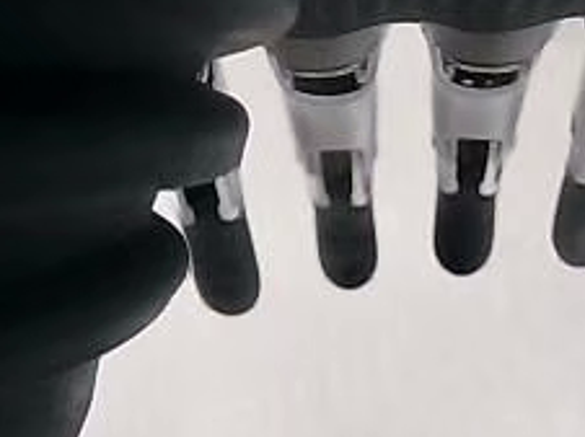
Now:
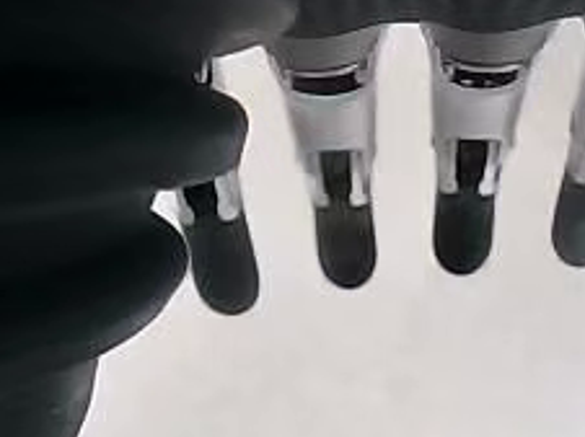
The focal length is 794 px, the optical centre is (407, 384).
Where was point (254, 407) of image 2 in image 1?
out of view
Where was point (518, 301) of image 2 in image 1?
out of view
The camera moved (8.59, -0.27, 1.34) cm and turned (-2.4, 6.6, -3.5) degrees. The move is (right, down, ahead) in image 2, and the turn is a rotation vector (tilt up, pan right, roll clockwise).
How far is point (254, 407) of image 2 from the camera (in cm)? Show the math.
Same point in image 1: out of view, so can't triangulate
Estimated depth ≈ 63.8 cm
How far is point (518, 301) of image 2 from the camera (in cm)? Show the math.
Same point in image 1: out of view, so can't triangulate
Estimated depth ≈ 65.0 cm
